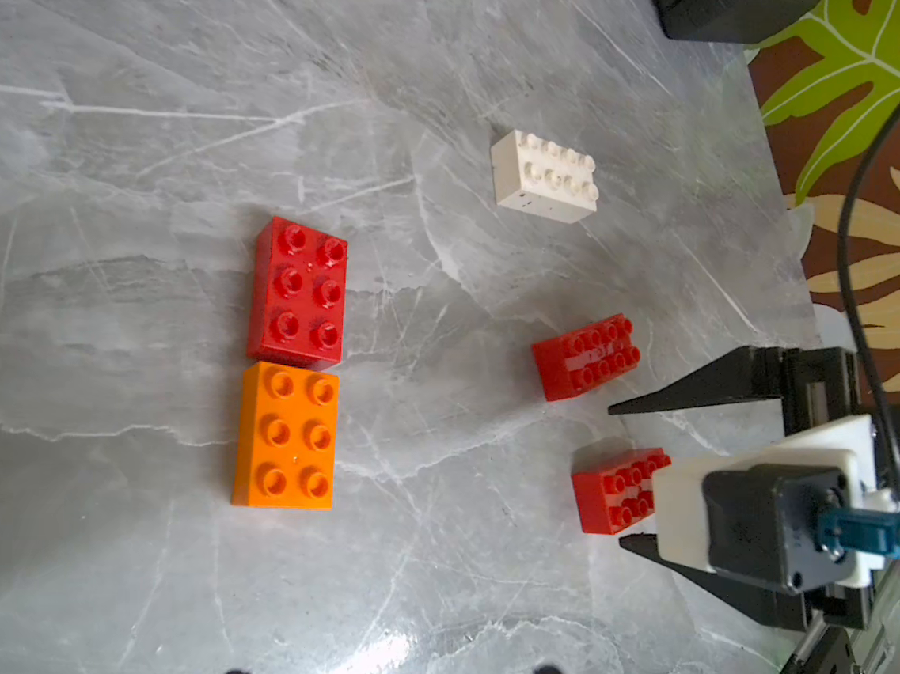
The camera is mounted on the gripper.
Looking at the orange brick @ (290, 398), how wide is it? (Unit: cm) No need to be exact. 3 cm.
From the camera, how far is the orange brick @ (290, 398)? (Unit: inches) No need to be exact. 7 in.
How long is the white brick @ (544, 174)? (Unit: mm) 64 mm.
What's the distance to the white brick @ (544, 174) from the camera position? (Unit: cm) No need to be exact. 29 cm.
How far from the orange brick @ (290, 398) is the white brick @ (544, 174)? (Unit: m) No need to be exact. 0.19 m.
